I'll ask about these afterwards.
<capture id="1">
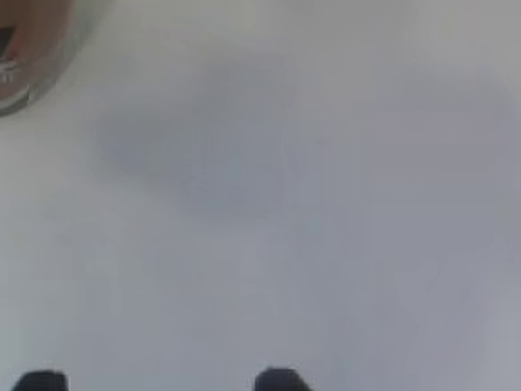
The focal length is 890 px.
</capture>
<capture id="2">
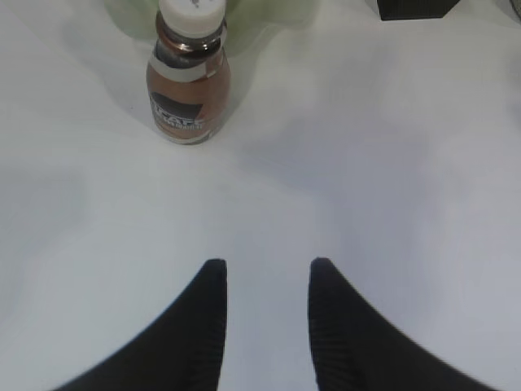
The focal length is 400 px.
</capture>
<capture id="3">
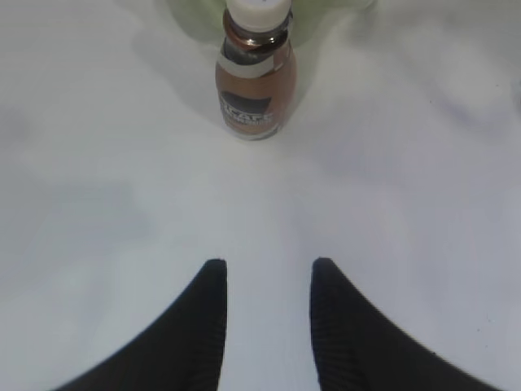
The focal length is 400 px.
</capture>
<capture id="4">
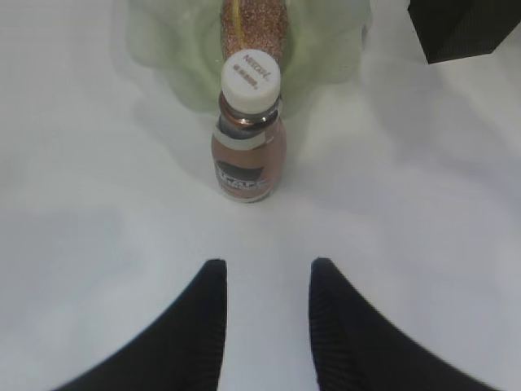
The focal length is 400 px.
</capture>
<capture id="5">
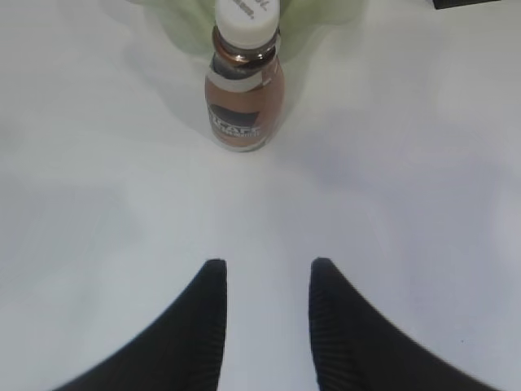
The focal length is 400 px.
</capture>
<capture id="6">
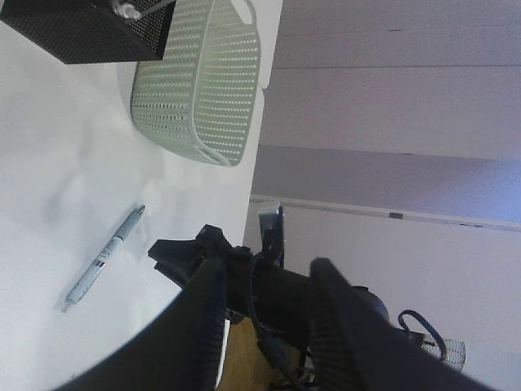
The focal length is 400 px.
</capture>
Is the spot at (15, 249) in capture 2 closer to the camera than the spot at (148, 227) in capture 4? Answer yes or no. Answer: Yes
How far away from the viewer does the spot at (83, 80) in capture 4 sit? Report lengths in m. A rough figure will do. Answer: Approx. 0.40 m
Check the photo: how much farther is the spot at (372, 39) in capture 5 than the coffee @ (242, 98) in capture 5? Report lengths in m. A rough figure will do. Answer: Approx. 0.13 m
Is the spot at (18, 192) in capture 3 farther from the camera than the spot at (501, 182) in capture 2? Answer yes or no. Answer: No
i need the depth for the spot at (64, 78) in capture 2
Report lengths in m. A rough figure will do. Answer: Approx. 0.34 m
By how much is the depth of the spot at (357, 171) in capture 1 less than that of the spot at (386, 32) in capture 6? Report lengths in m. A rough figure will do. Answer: 1.23 m
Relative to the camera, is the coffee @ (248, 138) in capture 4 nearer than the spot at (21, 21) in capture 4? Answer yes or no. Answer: Yes
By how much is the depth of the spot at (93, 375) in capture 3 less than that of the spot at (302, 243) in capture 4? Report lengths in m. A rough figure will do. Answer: 0.29 m
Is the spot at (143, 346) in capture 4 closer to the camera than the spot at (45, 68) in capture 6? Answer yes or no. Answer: Yes
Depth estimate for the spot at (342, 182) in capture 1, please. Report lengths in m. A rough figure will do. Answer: Approx. 0.37 m
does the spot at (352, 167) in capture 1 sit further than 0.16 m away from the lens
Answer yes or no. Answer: Yes
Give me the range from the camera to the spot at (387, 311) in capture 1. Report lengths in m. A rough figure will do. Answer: Approx. 0.37 m
